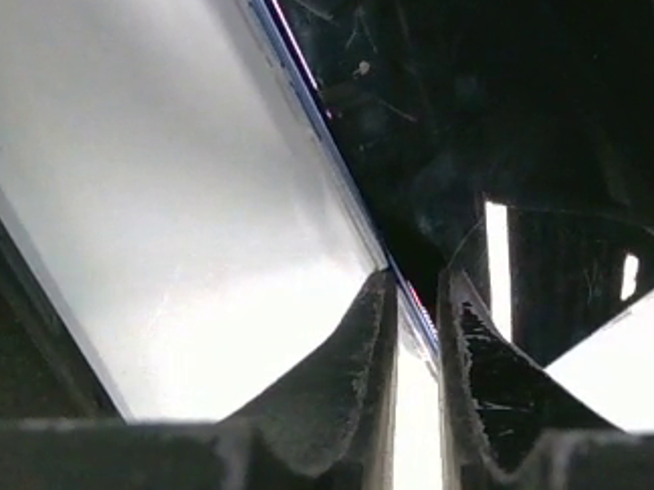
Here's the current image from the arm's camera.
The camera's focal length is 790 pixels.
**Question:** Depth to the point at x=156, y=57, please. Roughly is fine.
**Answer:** 0.13 m

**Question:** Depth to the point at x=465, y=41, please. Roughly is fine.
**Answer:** 0.13 m

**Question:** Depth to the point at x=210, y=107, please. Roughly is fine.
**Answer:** 0.14 m

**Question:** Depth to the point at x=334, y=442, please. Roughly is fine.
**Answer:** 0.07 m

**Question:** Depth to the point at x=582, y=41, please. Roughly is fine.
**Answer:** 0.14 m

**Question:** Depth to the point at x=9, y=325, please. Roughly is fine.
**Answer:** 0.14 m

